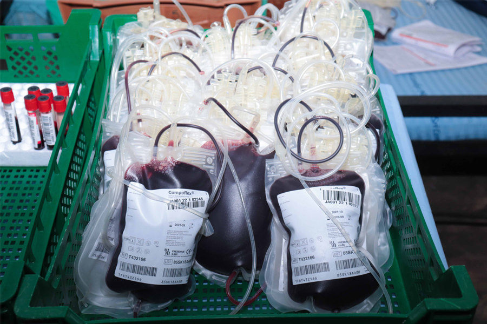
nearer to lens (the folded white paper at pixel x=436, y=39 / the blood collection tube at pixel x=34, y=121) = The blood collection tube.
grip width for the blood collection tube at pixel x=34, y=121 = 1.5 cm.
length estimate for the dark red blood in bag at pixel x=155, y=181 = 14.2 cm.
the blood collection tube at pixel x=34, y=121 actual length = 7.9 cm.
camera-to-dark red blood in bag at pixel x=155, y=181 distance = 51.6 cm.
